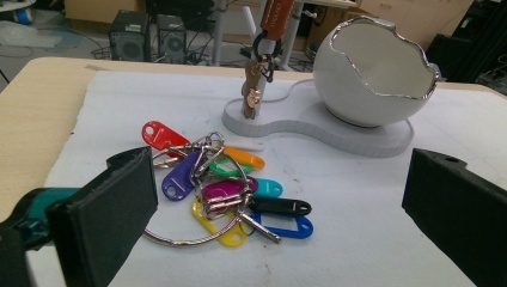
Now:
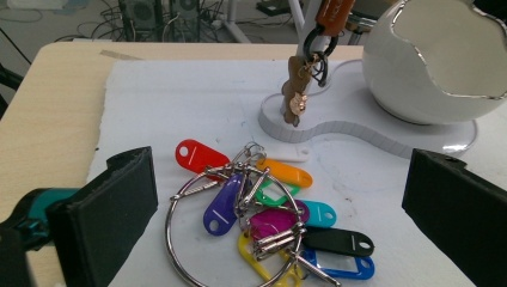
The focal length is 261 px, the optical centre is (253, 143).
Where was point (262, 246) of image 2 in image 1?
[211, 204]
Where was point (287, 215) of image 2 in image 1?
[237, 184]
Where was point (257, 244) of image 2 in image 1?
[207, 202]
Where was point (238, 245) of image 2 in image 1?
[192, 209]
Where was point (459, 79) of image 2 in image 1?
[394, 91]
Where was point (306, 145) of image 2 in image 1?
[263, 139]
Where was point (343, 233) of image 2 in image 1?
[287, 201]
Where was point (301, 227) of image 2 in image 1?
[248, 192]
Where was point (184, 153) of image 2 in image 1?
[150, 132]
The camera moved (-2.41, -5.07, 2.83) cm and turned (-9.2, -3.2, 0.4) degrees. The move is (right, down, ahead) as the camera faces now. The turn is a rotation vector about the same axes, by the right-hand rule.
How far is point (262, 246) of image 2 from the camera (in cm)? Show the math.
Match in image 1: (211, 204)
Lens distortion: small
With the camera's turn undone = (211, 204) rotated by (9.2, 3.2, -0.4) degrees = (227, 161)
Disparity in y = 161 − 246 = -85 px
Pixels from centre = 161 − 143 = 18 px
Depth = (focal length × move down − pixels from centre × move ahead) ÷ disparity = (261 × (-5.07) − 18 × 2.83) ÷ (-85) = (-1323.27 − 50.94) ÷ (-85) = -1374.21 ÷ (-85) = 16.2 cm
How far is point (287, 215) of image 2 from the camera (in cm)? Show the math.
Match in image 1: (237, 184)
Lens distortion: small
With the camera's turn undone = (237, 184) rotated by (9.2, 3.2, -0.4) degrees = (252, 142)
Disparity in y = 142 − 215 = -73 px
Pixels from centre = 142 − 143 = -1 px
Depth = (focal length × move down − pixels from centre × move ahead) ÷ disparity = (261 × (-5.07) − (-1) × 2.83) ÷ (-73) = (-1323.27 − (-2.83)) ÷ (-73) = -1320.44 ÷ (-73) = 18.1 cm
